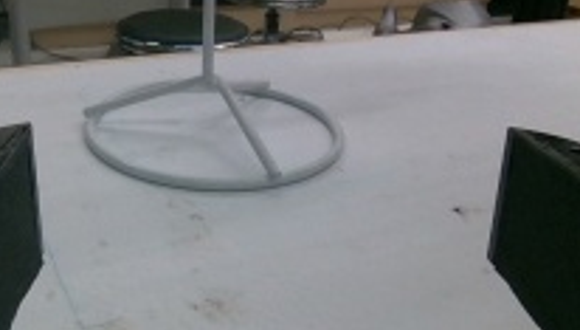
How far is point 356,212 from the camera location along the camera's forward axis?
0.276 meters

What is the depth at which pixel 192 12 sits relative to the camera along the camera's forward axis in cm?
152.8

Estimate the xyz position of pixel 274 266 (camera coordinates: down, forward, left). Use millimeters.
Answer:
(38, 234, 7)

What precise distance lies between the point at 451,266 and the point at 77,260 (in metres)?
0.143

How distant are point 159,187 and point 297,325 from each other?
10.3 cm

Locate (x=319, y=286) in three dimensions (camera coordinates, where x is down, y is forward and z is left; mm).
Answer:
(43, 227, -10)

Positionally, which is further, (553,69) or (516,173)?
(553,69)

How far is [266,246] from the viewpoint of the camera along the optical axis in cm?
24.4

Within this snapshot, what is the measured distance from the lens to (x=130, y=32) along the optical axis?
1323 mm

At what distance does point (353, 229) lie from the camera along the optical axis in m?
0.263

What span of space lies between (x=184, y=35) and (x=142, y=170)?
109.6 cm

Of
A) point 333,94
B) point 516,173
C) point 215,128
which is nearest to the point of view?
point 516,173

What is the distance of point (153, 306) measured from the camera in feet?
0.675

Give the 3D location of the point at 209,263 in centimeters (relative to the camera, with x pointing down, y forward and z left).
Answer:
(3.7, 23.1, 3.1)

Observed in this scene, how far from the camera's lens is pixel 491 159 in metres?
0.343

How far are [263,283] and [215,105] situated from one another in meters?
0.174

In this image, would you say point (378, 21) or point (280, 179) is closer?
point (280, 179)

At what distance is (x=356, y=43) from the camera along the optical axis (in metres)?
0.533

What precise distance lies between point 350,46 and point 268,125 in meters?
0.198

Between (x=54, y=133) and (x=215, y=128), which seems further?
(x=215, y=128)

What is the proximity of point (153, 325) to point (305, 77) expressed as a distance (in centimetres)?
27.1

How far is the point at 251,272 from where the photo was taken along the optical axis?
0.230 meters

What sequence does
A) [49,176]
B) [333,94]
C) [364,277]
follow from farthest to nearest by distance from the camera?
[333,94]
[49,176]
[364,277]
